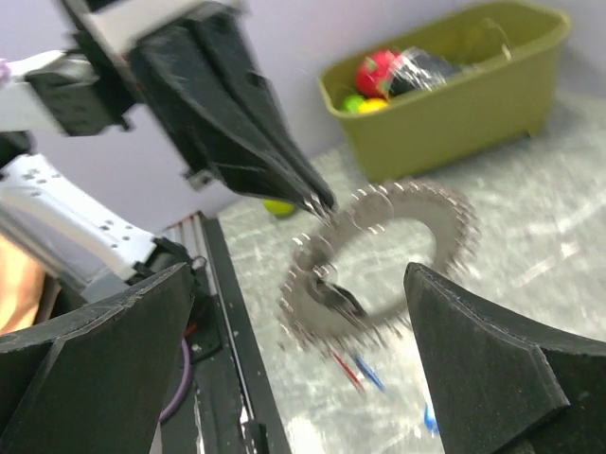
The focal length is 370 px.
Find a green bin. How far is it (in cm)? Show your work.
Position in the image: (454, 103)
Endpoints: (341, 125), (562, 50)
Span in the image = √((562 − 341)² + (125 − 50)²) = 233 px
Real span ≈ 33.8 cm
Depth = focal length × real span ÷ span in the image = 370 × 33.8 ÷ 233 = 53.7 cm
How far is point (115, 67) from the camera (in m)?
0.281
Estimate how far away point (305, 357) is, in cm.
49.5
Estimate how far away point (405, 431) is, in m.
0.388
